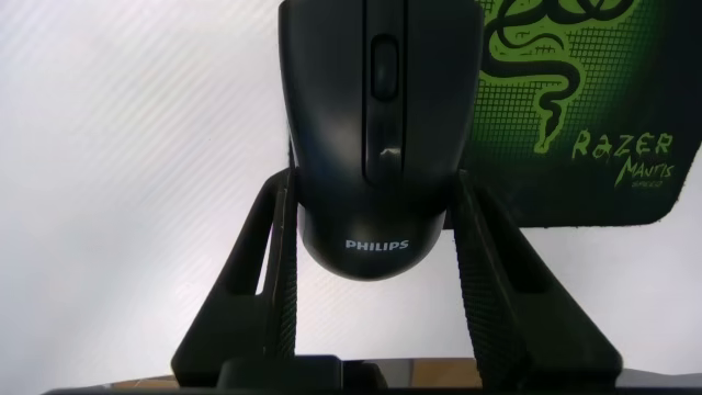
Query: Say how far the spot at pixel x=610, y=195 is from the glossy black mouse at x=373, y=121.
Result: 23.5 cm.
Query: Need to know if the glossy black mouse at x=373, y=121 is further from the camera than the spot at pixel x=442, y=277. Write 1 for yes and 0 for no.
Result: 0
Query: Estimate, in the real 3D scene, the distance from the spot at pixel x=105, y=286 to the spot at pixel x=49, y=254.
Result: 3.7 cm.
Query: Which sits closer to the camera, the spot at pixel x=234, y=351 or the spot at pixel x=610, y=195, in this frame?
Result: The spot at pixel x=234, y=351.
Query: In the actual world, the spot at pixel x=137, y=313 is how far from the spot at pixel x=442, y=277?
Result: 21.2 cm.
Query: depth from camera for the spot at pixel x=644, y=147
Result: 23.5 cm.
